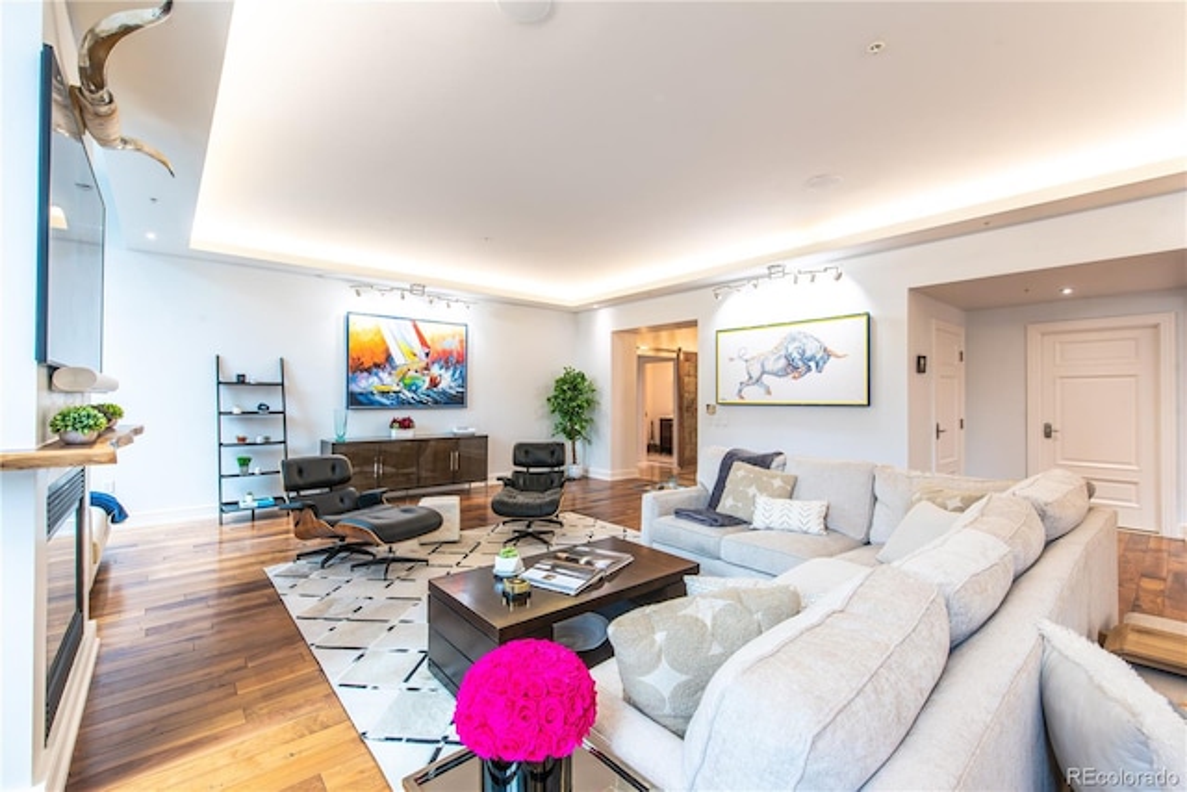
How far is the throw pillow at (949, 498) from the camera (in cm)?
254.9
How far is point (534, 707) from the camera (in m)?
0.809
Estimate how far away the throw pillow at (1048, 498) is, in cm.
207.8
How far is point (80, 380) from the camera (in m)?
1.582
